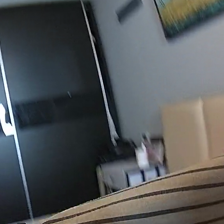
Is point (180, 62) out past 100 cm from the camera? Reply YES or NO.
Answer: YES
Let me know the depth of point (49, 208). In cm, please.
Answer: 240.4
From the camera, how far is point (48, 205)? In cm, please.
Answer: 240.6
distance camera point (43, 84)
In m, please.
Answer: 2.542
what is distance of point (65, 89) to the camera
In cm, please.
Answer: 261.8
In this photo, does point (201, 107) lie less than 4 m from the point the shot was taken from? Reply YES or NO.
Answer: YES
